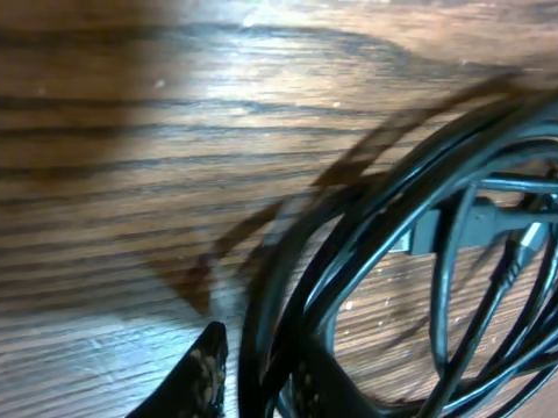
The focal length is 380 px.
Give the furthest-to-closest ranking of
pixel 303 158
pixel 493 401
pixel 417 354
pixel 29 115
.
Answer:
pixel 493 401 → pixel 417 354 → pixel 303 158 → pixel 29 115

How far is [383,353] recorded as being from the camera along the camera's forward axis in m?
0.143

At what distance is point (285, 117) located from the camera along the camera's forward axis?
0.079 m

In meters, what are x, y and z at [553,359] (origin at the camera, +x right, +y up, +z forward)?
(0.119, -0.065, 0.167)

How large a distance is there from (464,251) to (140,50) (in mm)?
117

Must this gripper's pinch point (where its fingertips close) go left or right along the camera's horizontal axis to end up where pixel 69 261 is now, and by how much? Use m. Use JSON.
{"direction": "left", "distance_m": 0.039}

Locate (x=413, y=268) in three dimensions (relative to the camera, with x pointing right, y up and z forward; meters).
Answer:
(0.043, -0.019, 0.123)

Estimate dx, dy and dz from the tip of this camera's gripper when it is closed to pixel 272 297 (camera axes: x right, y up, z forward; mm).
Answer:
(3, 11, 4)

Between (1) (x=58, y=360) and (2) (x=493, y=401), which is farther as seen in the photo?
(2) (x=493, y=401)

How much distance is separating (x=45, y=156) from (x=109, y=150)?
1.1cm

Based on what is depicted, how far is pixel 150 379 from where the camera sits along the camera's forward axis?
101mm

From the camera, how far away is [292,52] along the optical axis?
7.3 centimetres

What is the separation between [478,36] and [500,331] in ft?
0.444

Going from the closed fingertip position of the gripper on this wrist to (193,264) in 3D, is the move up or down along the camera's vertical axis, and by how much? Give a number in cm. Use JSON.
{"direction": "up", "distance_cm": 2.1}

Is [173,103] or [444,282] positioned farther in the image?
[444,282]

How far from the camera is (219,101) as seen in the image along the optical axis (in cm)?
7.2

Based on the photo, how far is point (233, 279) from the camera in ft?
0.313

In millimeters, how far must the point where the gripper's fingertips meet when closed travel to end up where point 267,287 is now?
14

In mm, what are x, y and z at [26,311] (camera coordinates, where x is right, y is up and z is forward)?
(-54, -22, 77)

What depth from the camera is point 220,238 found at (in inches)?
3.47

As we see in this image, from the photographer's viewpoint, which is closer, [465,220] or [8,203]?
[8,203]

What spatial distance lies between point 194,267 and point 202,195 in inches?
0.75

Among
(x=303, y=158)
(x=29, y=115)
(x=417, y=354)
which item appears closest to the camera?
(x=29, y=115)

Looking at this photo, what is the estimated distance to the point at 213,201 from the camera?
0.083 meters

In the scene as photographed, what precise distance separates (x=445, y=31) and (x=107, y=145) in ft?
0.249

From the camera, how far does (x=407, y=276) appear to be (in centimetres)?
12.4

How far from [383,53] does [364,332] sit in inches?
3.57
